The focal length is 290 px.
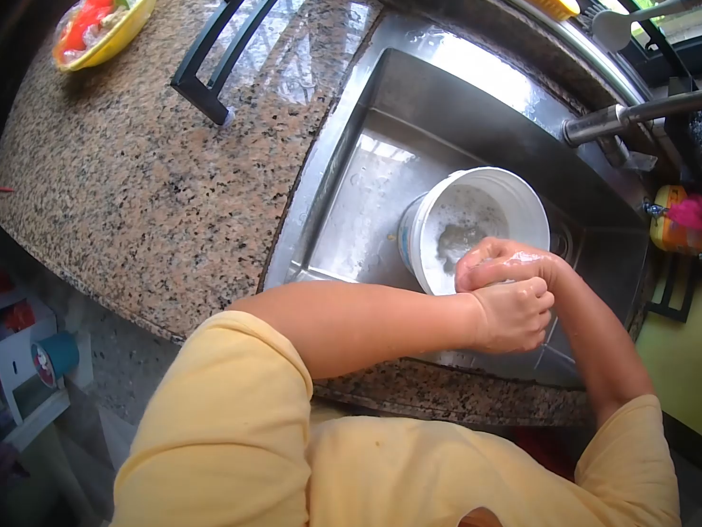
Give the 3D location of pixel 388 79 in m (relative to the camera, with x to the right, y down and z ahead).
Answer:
(0.053, -0.297, 0.401)

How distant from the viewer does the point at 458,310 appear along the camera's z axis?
257mm

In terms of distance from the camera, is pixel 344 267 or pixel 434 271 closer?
pixel 434 271

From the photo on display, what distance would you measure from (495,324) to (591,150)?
0.379 meters

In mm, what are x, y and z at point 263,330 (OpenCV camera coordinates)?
(-53, 39, 165)

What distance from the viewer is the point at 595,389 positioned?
0.698 feet

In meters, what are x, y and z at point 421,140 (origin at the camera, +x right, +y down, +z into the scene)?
(0.137, -0.252, 0.545)

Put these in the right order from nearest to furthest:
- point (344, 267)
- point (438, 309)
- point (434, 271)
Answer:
point (438, 309) → point (434, 271) → point (344, 267)

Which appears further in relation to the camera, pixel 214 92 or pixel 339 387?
pixel 339 387

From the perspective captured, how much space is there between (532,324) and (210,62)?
503 millimetres

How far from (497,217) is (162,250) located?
0.528 m

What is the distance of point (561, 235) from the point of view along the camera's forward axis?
1.941ft

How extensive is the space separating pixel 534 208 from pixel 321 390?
40.6cm

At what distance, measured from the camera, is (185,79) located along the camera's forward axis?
188 mm

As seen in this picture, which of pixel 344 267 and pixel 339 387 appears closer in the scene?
pixel 339 387

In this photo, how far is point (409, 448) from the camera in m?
0.186

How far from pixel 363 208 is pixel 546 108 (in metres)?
0.368

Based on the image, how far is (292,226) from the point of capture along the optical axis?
33.1 centimetres

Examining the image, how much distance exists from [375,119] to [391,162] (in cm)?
9.8

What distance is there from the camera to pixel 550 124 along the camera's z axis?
0.336 metres

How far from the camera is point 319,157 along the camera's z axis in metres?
0.322

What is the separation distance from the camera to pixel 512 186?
0.386 m

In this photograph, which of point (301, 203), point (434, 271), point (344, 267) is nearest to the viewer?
point (301, 203)
